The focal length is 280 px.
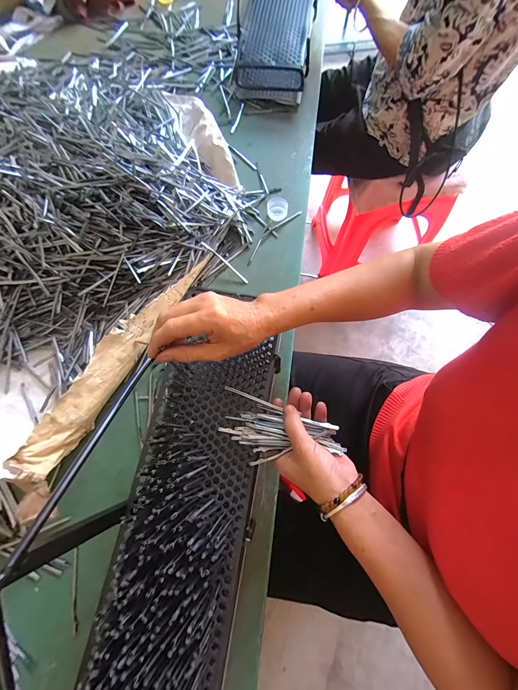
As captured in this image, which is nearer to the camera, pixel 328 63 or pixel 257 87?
pixel 257 87

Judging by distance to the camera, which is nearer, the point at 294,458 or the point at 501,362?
the point at 501,362

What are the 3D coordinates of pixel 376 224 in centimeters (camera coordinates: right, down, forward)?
(36.5, -37.2, 83.0)

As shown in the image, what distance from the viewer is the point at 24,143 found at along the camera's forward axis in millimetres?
475

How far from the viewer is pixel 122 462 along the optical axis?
451 millimetres

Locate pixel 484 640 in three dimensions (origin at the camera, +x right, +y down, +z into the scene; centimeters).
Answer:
(19.1, 24.8, 22.9)

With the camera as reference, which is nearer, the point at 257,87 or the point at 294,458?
the point at 294,458

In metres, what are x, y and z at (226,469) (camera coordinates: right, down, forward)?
(-0.037, 0.151, 0.352)

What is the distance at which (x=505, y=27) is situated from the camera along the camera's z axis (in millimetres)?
445

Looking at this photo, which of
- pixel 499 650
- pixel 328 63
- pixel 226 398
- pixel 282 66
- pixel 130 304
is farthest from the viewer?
pixel 328 63

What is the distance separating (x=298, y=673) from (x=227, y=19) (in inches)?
73.31

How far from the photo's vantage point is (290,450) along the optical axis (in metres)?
0.326

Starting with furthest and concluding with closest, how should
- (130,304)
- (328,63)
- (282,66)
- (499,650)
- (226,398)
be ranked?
(328,63) > (282,66) > (130,304) > (226,398) > (499,650)

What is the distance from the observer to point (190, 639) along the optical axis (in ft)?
0.904

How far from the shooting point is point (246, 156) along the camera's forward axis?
1.989 feet

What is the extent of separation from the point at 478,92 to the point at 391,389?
0.658 metres

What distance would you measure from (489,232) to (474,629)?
349 millimetres

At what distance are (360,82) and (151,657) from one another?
1178mm

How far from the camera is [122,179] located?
0.471 metres

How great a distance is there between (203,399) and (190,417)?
28 millimetres

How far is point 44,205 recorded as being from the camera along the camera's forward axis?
455 millimetres

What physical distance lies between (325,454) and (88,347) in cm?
41.6

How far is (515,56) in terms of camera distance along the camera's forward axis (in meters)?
0.506
